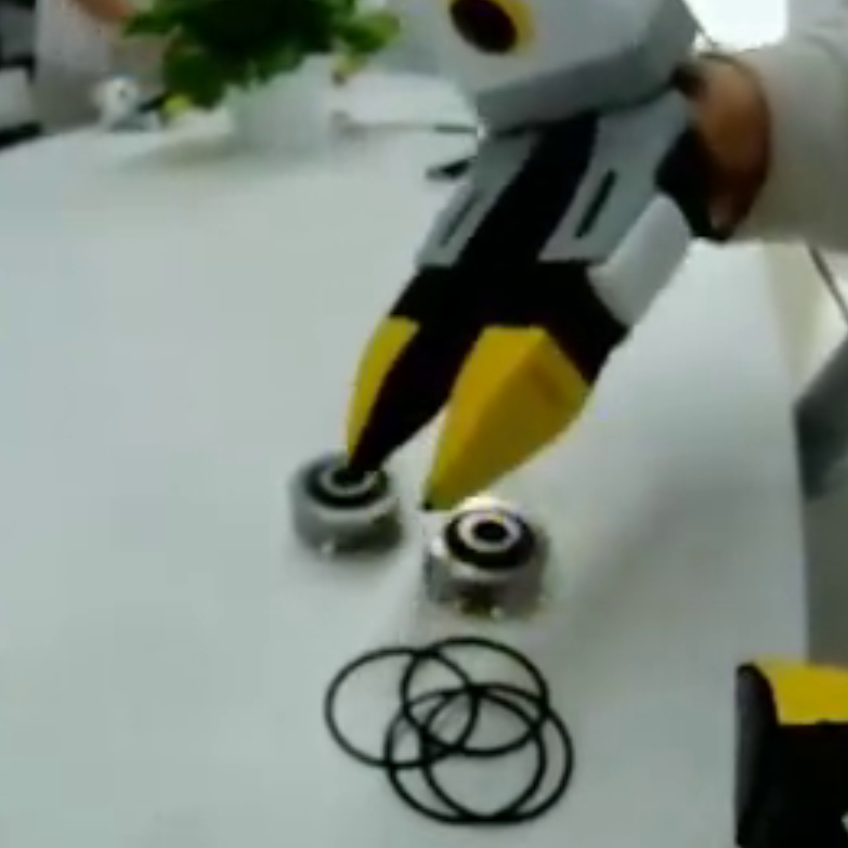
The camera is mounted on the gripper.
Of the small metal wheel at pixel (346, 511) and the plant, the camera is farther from the plant.
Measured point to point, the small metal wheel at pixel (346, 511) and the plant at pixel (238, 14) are 72 centimetres apart.
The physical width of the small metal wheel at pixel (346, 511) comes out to 4 centimetres.
